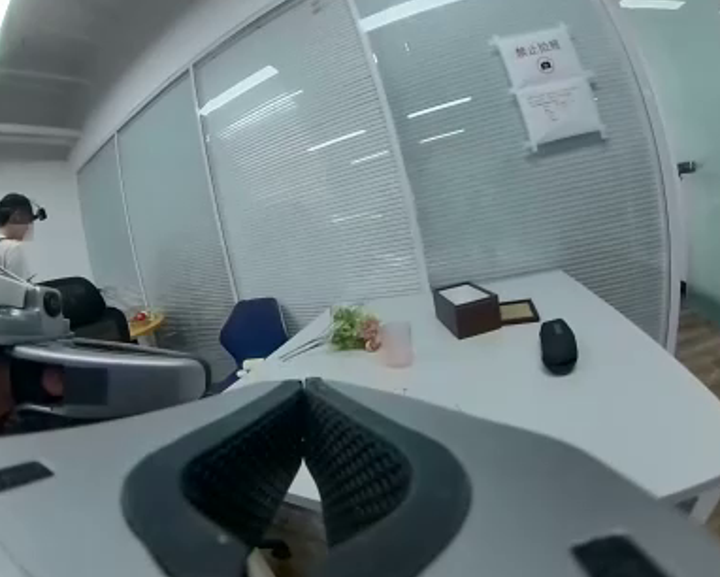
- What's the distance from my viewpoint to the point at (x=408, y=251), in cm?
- approx. 126.3 centimeters
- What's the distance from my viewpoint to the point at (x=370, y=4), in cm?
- approx. 96.4 centimeters
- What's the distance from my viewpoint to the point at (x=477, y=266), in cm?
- approx. 120.1 centimeters
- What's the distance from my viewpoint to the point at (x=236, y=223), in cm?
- approx. 151.1 centimeters
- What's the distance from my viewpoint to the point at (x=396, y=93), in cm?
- approx. 108.0 centimeters
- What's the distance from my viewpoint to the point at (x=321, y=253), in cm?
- approx. 139.4 centimeters
